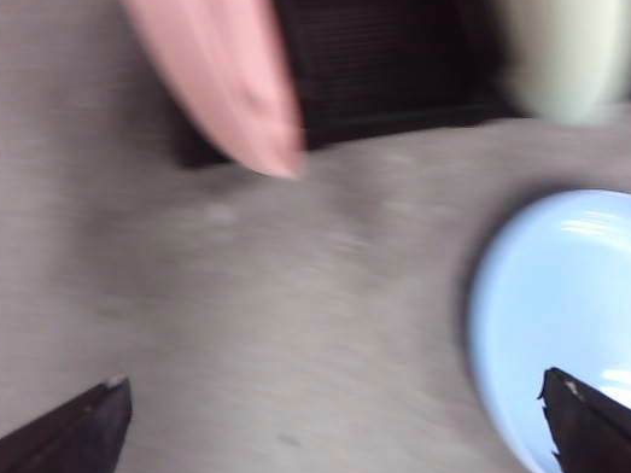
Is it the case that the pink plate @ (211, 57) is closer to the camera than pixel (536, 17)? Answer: yes
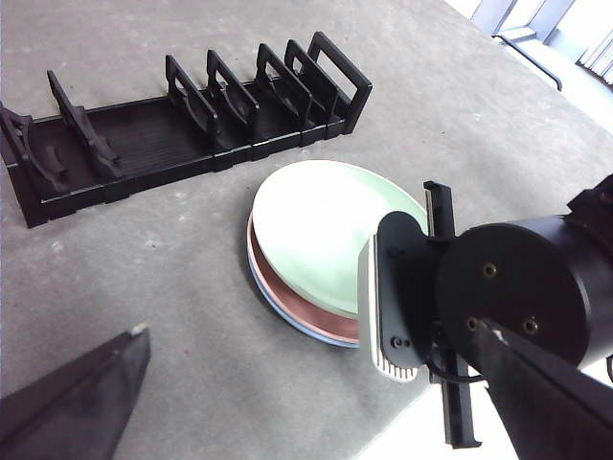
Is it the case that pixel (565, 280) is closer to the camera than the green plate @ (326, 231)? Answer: yes
